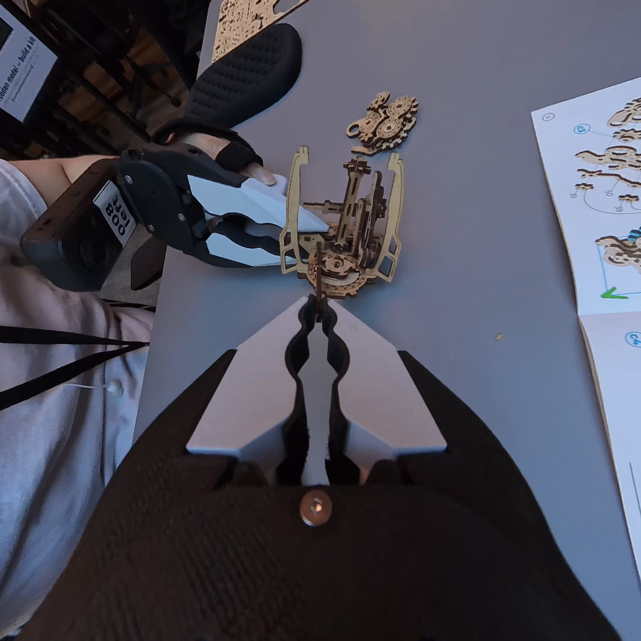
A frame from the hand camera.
Of point <581, 495> and point <530, 243>, which sits deeper in the scene?

point <530, 243>

Find the depth of point <4, 452>. In centimeters, please. Digits only.

23.3

At what distance from the camera does point <306, 218> appear? In centimeters, please. Digits only.

17.9

How far away does point <534, 52> sit from the point where this was shot? In centimeters, please. Digits only.

20.4

Which one is deeper in the image, point <482, 529> or point <246, 252>?

point <246, 252>

